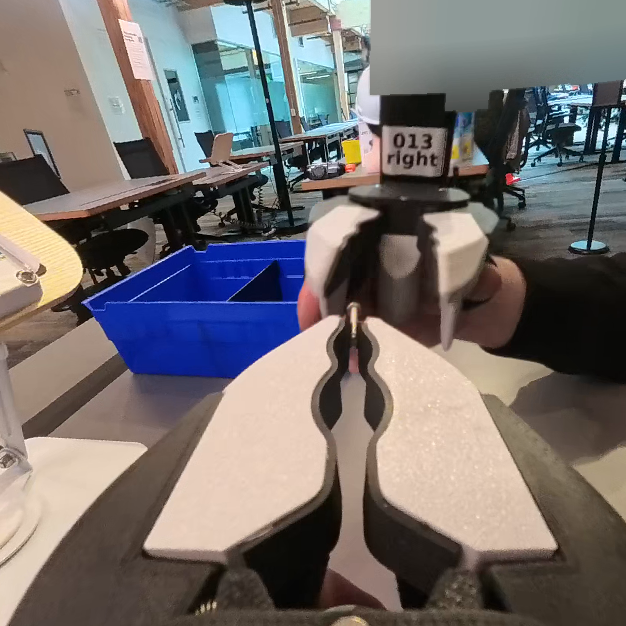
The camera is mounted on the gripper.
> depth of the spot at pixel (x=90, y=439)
About 42.3 centimeters.
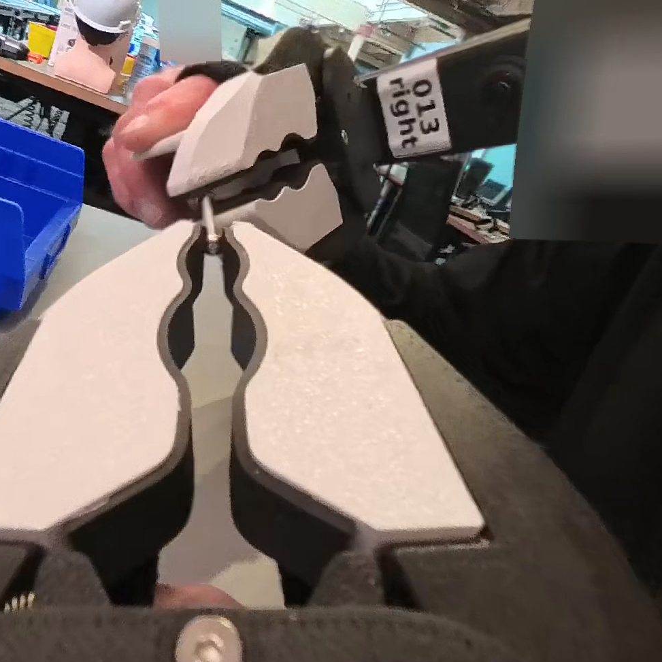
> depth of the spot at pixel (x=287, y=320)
About 9.5 centimeters.
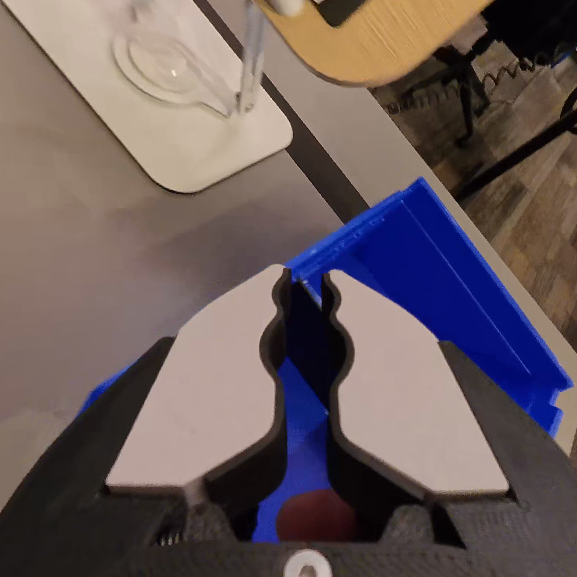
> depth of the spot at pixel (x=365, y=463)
About 6.8 centimeters.
